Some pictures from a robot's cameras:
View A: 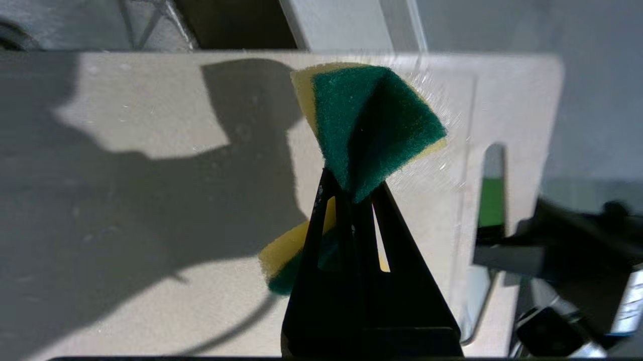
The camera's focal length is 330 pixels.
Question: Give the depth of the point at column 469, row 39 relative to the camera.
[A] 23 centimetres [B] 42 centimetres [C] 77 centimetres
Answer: B

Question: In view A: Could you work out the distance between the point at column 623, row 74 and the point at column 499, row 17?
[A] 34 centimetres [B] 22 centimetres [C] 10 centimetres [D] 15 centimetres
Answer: D

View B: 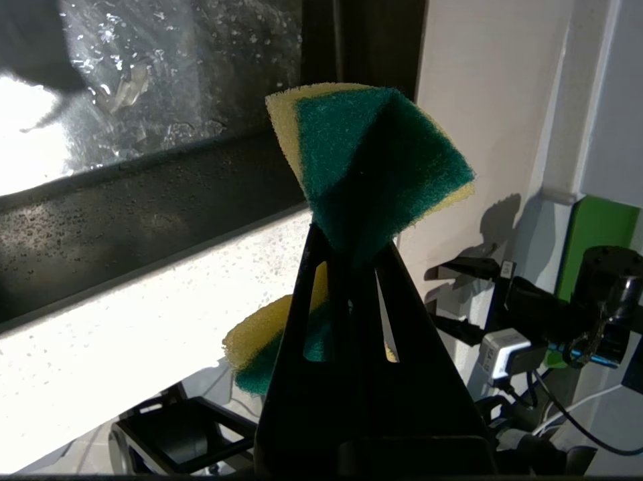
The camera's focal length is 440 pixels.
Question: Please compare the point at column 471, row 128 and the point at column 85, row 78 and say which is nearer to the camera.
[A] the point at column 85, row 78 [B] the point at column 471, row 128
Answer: A

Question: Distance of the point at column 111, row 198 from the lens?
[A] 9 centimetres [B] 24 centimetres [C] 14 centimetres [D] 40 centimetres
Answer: D

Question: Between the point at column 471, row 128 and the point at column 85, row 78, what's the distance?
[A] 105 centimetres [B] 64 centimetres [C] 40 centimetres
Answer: C

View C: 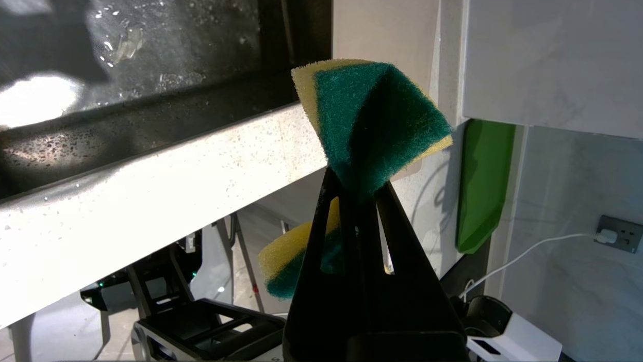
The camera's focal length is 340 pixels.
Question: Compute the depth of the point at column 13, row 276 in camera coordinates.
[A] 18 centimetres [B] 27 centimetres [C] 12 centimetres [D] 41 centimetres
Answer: B

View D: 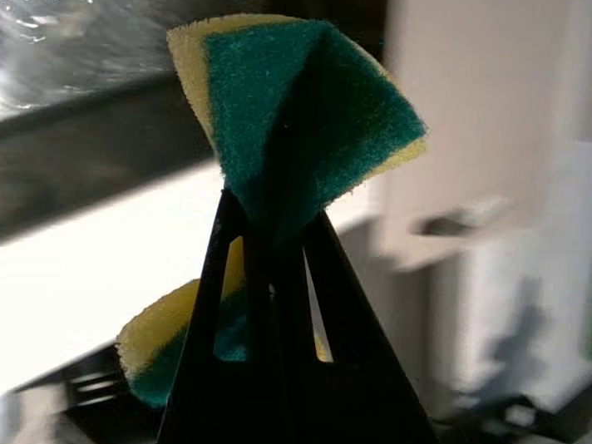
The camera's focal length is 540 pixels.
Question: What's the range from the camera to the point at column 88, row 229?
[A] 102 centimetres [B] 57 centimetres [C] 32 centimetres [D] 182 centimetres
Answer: C

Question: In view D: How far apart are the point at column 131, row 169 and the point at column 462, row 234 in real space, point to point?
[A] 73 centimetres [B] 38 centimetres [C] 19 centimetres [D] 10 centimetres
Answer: B

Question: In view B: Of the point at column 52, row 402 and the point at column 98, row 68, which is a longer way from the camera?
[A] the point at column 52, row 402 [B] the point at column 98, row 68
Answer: B

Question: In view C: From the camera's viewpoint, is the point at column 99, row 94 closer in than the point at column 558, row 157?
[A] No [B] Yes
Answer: B

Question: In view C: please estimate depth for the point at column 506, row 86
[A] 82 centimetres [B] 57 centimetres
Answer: B

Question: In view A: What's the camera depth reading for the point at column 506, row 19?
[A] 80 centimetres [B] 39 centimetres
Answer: B

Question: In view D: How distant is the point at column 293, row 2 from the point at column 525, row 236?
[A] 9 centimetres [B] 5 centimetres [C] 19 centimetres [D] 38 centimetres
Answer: D

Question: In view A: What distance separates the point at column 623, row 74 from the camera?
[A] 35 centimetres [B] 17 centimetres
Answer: A

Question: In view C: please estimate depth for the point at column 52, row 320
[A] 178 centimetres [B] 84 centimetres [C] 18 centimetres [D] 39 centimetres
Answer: B

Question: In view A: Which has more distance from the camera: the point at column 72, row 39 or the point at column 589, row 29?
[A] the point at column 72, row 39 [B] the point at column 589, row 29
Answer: A

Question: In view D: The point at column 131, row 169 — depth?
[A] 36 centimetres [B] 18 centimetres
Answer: A

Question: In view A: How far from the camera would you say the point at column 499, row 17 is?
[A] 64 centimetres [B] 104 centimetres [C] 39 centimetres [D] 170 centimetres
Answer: C

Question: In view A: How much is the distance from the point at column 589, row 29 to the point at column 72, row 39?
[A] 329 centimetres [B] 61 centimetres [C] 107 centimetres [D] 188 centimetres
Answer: B

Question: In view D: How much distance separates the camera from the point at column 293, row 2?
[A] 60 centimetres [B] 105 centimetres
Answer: A

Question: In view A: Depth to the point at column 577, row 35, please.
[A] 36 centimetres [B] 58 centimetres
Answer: A

